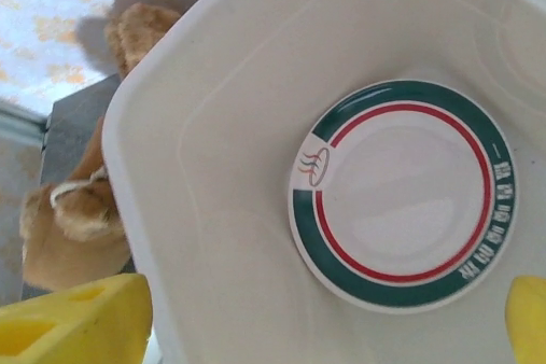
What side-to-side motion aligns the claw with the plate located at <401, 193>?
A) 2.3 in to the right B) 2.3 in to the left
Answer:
A
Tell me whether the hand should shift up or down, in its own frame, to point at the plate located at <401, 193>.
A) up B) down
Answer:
B
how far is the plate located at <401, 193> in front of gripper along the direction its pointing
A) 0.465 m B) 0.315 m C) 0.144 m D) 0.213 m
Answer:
D
